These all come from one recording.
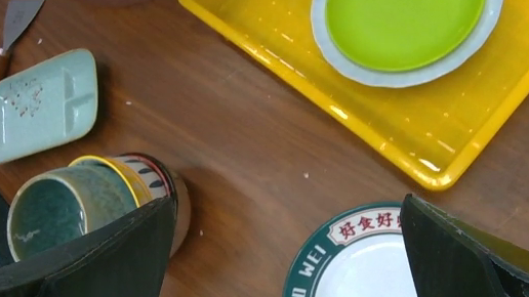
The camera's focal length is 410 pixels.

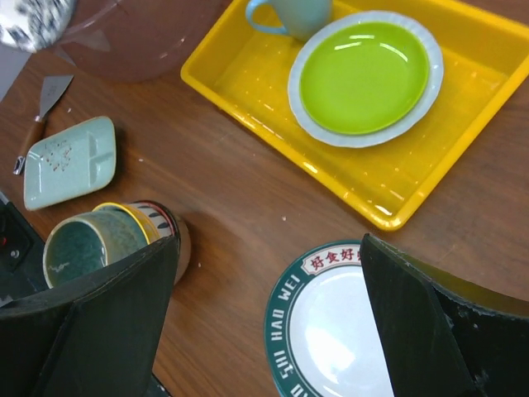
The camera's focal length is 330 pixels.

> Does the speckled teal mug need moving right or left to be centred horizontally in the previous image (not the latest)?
Right.
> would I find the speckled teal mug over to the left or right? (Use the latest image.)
Left.
